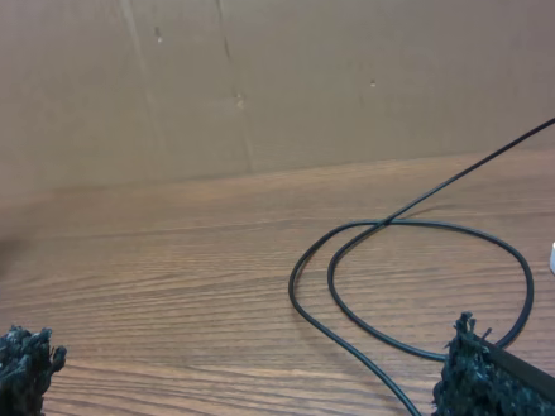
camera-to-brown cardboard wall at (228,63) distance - 0.581 meters
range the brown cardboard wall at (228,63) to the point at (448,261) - 0.391 meters
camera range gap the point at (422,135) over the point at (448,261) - 0.195 meters
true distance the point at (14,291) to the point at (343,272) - 0.376 meters
